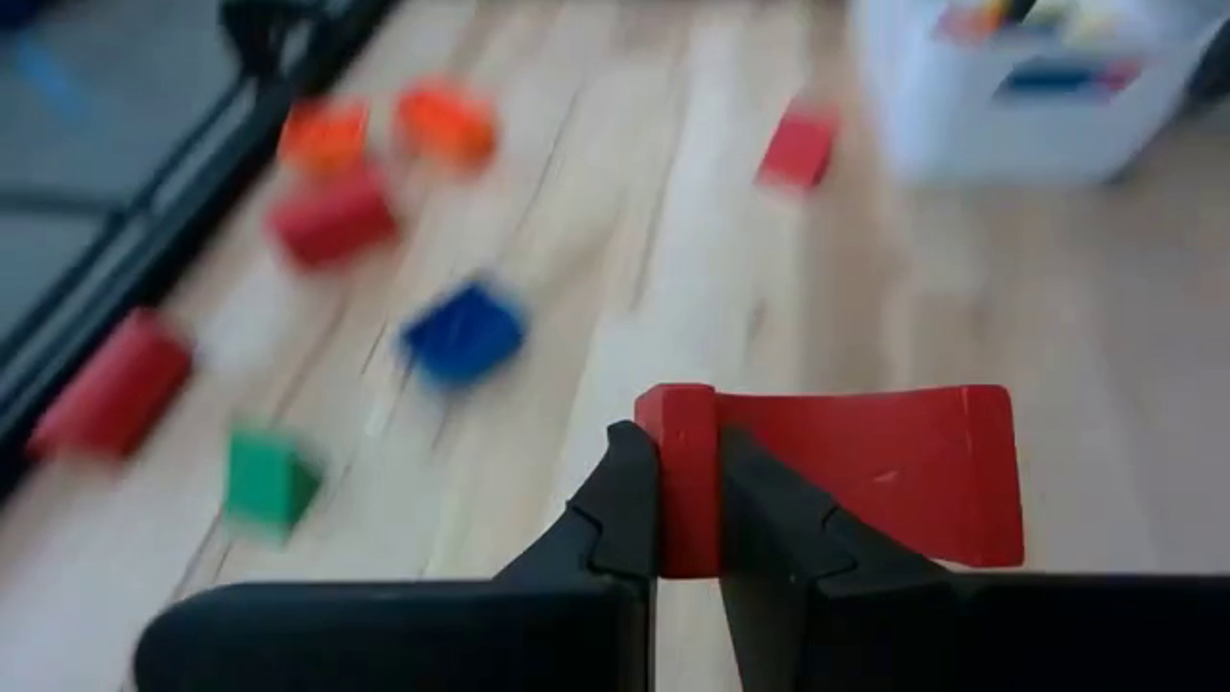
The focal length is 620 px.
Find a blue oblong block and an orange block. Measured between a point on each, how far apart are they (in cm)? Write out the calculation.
Blue oblong block: at (464, 337), depth ≈ 26.3 cm
Orange block: at (321, 143), depth ≈ 35.1 cm
Difference across the image ≈ 15.3 cm
Depth difference = 35.1 - 26.3 = 8.8 cm
Distance = sqrt(difference across the image^2 + depth difference^2) = sqrt(15.3^2 + 8.8^2) = 17.7 cm
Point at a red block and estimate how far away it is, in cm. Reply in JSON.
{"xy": [97, 423], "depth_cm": 25.0}
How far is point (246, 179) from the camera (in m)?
0.366
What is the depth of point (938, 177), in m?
0.326
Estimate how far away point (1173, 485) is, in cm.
22.4
